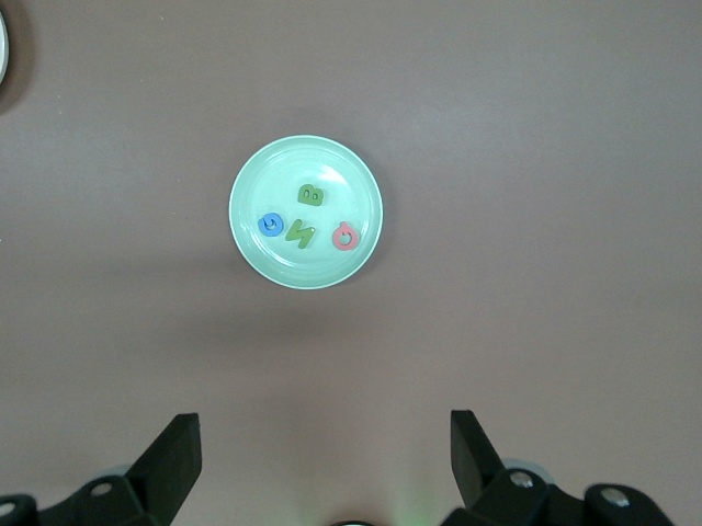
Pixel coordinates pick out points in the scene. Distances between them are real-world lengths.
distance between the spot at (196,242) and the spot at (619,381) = 24.8 inches
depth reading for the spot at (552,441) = 24.6 inches
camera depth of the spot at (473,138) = 21.6 inches
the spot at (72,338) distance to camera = 24.2 inches
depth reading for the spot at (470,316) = 23.3 inches
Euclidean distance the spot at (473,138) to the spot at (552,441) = 17.9 inches
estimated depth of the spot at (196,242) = 23.0 inches
